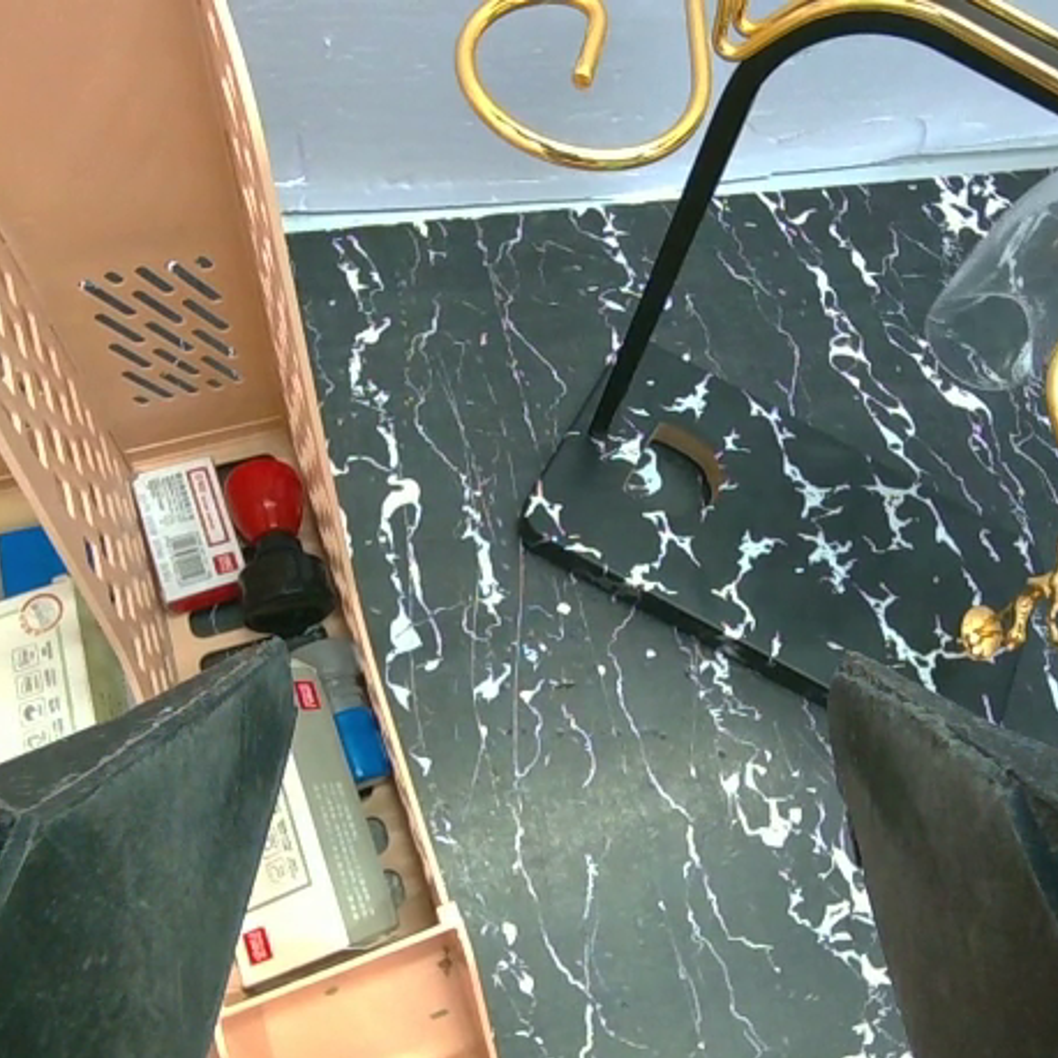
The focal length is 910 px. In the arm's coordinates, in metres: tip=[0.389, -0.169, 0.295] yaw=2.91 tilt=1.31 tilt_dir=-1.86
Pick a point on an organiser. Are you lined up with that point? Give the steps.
Organiser: at (72, 322)
Spot straight below the gripper: (447, 867)
Gap right in the picture ≈ -0.160 m
Gap up in the picture ≈ 0.180 m
Picture right, in the arm's axes = (cos(yaw), sin(yaw)) = (cos(2.91), sin(2.91)) = (-0.973, 0.230)
Picture up, in the arm's axes = (-sin(yaw), cos(yaw)) = (-0.230, -0.973)
Move = gap right · picture right + gap up · picture up = -0.160 · (-0.973, 0.230) + 0.180 · (-0.230, -0.973) = (0.114, -0.212) m
Target = tip + move = (0.389, -0.169) + (0.114, -0.212) = (0.503, -0.381) m
Length of the move = √(0.114² + (-0.212)²) = 0.241 m
Lined up (within 0.02 m)? 0.241 ≥ 0.02, so no
